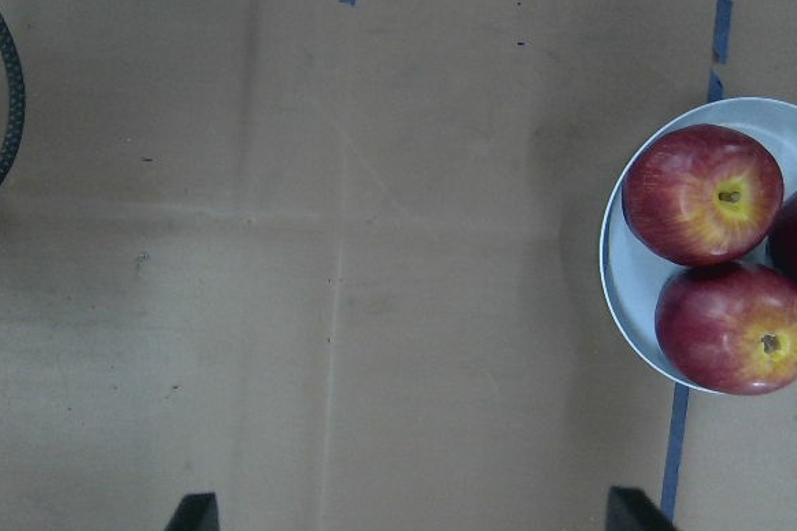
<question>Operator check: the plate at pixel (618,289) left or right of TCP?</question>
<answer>Right</answer>
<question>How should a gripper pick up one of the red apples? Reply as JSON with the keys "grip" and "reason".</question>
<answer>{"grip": "gentle but secure, around the sides", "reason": "apples are round and bruise easily"}</answer>
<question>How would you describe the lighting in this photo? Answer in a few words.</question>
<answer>Rather dim and soft</answer>
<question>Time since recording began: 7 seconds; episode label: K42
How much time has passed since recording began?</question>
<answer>7 seconds have passed since recording began.</answer>
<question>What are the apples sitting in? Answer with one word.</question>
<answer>Bowl</answer>
